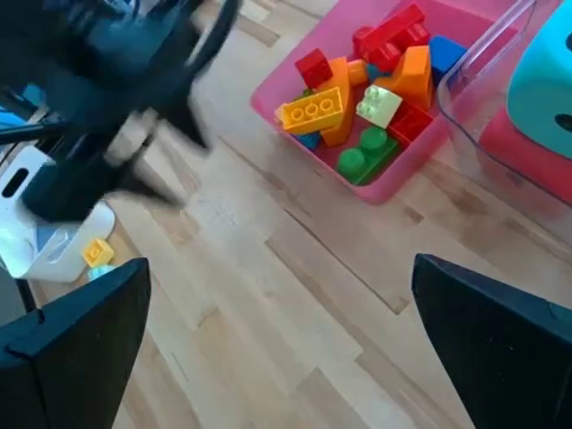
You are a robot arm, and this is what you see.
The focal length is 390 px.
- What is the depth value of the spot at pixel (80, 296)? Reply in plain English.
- The spot at pixel (80, 296) is at a depth of 7.7 centimeters.
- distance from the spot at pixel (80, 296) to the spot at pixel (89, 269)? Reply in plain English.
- The segment joining the spot at pixel (80, 296) and the spot at pixel (89, 269) has a length of 52.1 centimeters.
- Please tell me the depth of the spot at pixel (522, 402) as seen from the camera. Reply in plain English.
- The z-distance from the camera to the spot at pixel (522, 402) is 7.8 centimeters.
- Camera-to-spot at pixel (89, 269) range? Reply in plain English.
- The spot at pixel (89, 269) lies at roughly 53.5 centimeters from the camera.
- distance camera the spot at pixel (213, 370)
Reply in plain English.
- The estimated depth of the spot at pixel (213, 370) from the camera is 41.4 centimeters.
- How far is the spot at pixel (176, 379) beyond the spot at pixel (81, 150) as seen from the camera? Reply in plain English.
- The spot at pixel (176, 379) is farther from the camera than the spot at pixel (81, 150) by 19.4 centimeters.
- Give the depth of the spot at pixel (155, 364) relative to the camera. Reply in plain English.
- In this image, the depth of the spot at pixel (155, 364) is roughly 44.3 centimeters.
